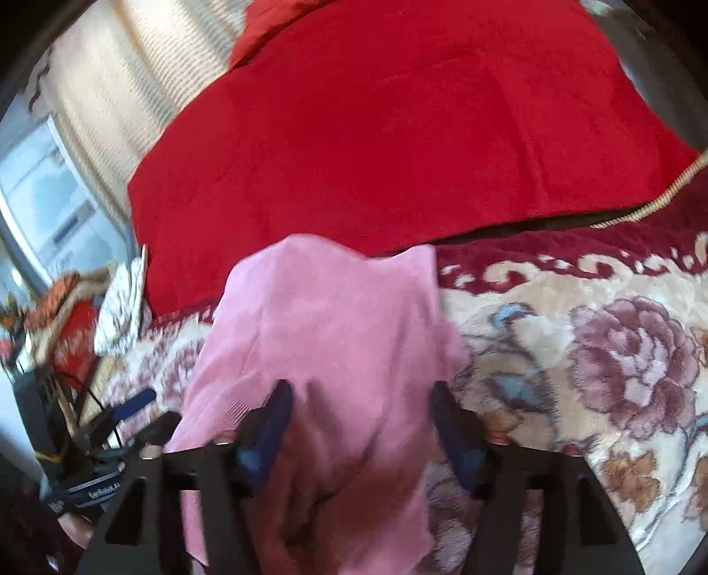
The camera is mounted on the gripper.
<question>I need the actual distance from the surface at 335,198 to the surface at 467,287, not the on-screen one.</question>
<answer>Around 23.6 centimeters</answer>
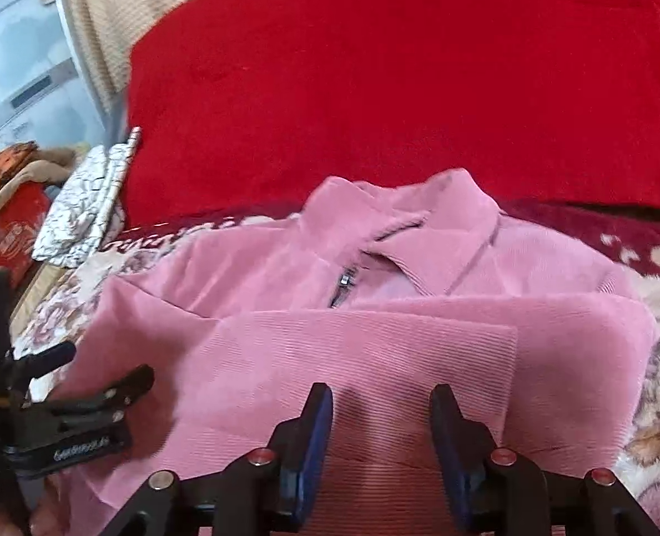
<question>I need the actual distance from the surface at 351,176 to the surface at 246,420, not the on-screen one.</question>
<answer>Around 32.5 centimeters</answer>
